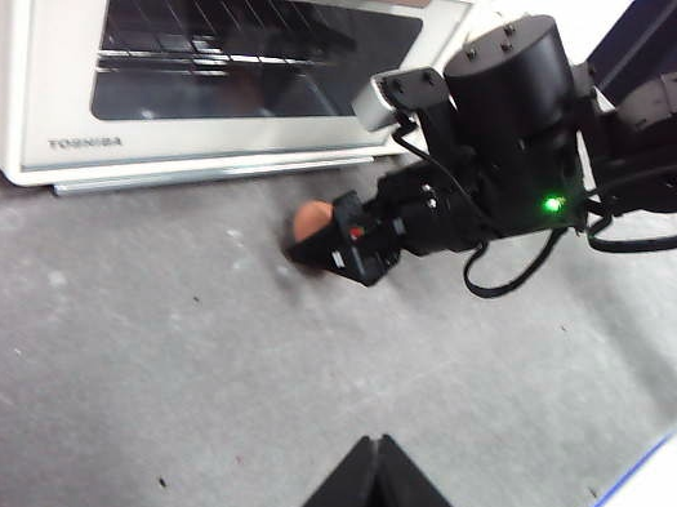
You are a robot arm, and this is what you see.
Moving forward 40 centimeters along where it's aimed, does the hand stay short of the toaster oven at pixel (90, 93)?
no
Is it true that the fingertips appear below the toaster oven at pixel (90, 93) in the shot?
yes
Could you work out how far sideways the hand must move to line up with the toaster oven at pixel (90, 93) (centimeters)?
left: 15.7
